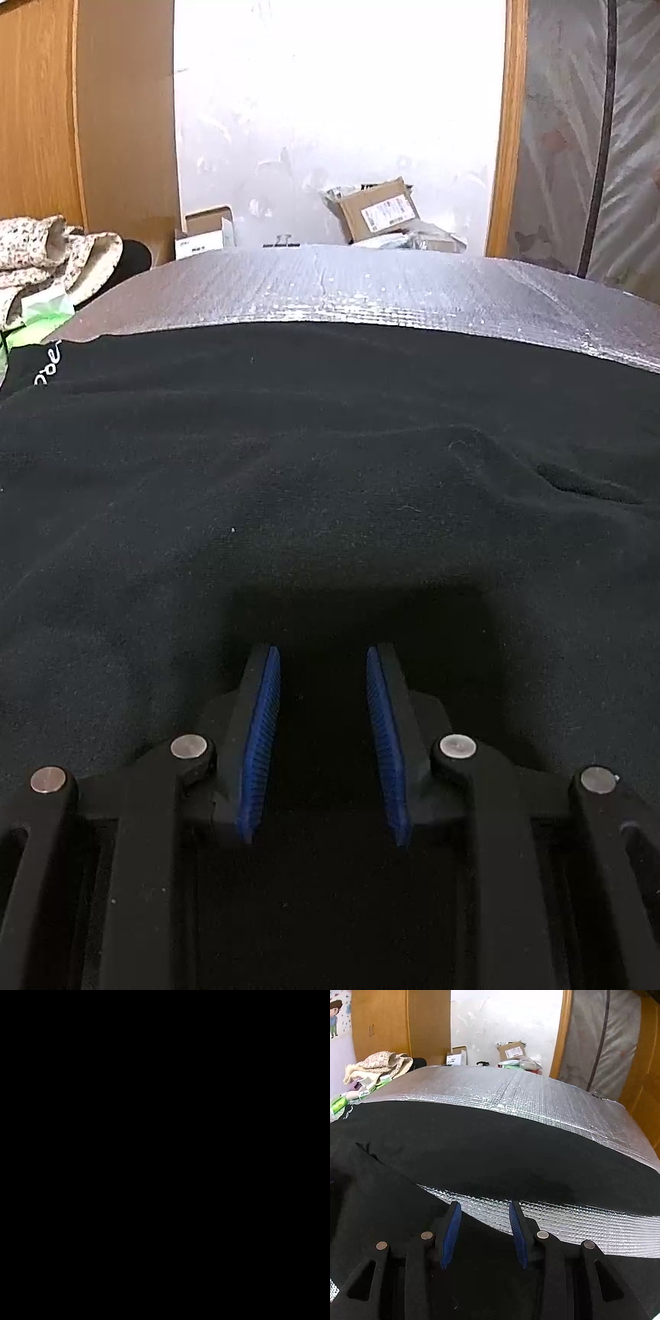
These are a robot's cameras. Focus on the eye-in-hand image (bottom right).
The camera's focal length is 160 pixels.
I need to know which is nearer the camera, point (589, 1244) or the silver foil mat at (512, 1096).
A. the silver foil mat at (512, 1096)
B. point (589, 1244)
B
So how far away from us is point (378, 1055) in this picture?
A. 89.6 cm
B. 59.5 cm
B
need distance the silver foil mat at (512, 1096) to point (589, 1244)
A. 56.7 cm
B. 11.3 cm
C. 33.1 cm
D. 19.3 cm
C
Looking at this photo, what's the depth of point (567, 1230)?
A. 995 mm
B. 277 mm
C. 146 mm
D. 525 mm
C
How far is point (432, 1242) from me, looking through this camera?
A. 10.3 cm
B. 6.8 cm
B
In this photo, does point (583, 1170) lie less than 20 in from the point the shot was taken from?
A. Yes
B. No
A
